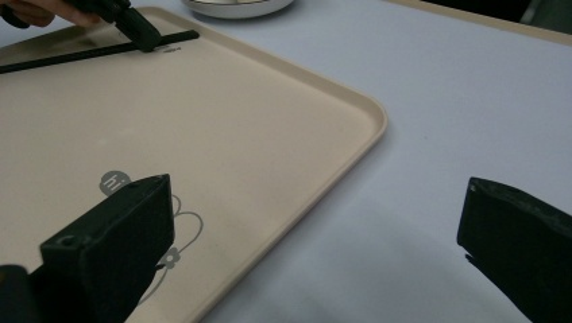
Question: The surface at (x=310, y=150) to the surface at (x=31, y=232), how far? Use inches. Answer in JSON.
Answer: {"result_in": 7.3}

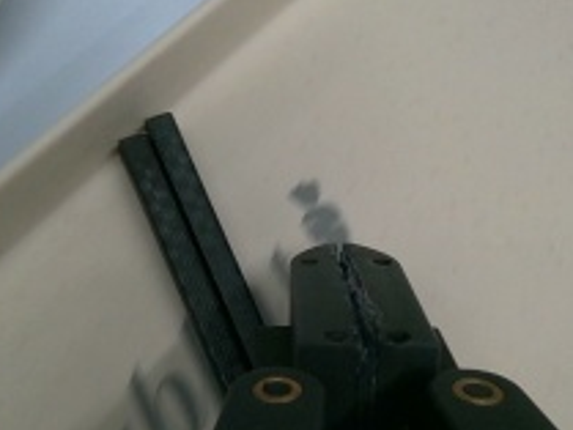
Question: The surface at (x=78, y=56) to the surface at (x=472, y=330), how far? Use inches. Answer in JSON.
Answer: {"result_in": 4.2}

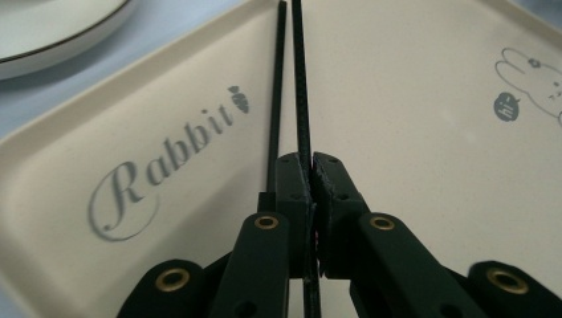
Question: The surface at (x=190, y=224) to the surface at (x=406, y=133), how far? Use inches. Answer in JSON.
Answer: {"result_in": 5.4}

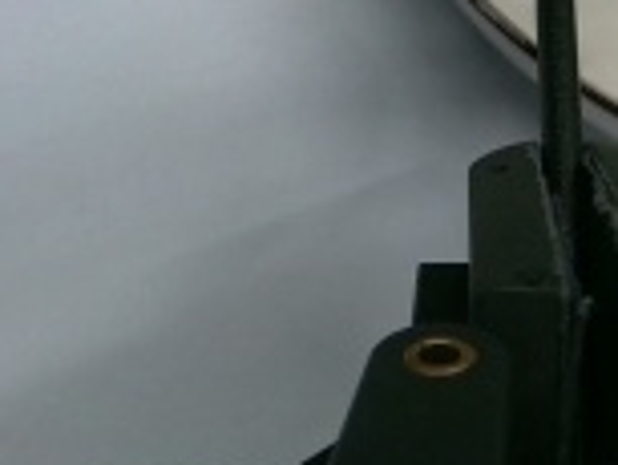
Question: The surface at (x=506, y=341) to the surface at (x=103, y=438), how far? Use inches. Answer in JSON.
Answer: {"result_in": 2.9}

